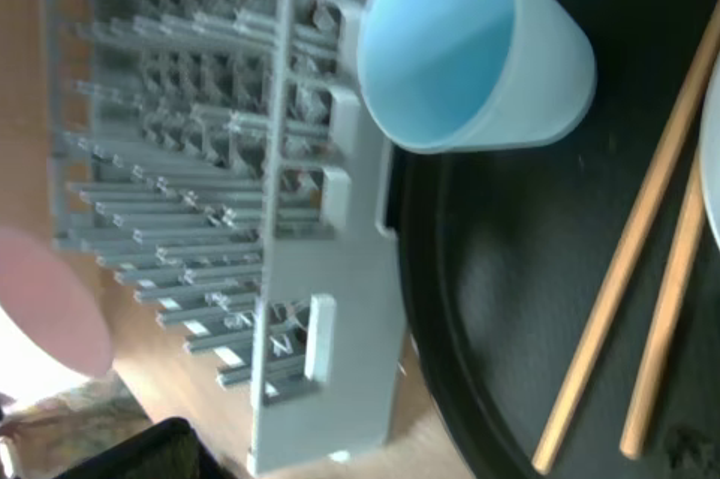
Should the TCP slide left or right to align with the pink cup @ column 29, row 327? Left
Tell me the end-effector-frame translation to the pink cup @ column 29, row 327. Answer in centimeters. 17.0 centimeters to the left, 3.8 centimeters down, 10.4 centimeters forward
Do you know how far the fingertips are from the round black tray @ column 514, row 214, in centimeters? 18.1 centimeters
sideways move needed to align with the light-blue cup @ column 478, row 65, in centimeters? 2.2 centimeters to the right
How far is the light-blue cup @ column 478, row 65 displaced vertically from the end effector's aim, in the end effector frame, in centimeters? 6.3 centimeters up
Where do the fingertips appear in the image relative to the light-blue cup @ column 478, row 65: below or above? Below
